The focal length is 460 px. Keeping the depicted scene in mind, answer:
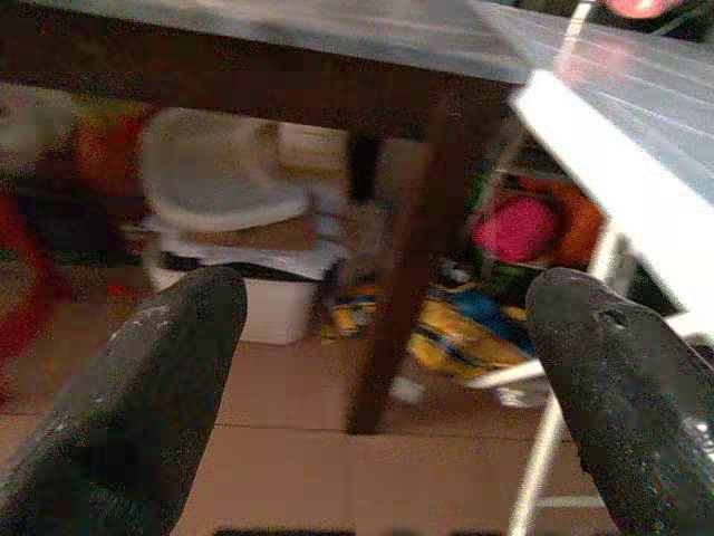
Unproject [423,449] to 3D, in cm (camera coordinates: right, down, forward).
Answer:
(12.0, 35.2, 87.7)

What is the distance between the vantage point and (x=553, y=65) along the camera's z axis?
1.402 ft

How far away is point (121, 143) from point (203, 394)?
96.9 cm

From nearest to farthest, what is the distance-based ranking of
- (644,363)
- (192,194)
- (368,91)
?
(644,363) → (368,91) → (192,194)

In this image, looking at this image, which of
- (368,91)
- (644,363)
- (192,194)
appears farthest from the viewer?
(192,194)

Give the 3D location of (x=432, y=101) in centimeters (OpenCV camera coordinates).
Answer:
(6.5, -15.4, 41.9)

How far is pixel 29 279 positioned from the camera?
88.9 centimetres

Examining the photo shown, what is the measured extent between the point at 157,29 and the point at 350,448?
0.736 metres

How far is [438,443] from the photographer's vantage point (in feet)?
2.933

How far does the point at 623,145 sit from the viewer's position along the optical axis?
0.988 ft

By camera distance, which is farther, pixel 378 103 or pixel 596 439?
pixel 378 103

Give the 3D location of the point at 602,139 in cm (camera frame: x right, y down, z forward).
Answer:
(16.8, -9.0, 31.5)

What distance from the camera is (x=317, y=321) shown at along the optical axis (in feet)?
3.219

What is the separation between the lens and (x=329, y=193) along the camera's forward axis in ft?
2.969

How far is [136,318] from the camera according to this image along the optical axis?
0.072 meters

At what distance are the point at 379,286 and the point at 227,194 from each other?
402mm

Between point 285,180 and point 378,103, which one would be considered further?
point 285,180

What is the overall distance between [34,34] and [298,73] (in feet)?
0.676

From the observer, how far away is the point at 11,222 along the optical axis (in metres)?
0.838

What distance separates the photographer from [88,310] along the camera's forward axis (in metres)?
0.917

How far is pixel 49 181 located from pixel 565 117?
0.958 m

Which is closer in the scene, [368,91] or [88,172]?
[368,91]

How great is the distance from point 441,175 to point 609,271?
0.234m
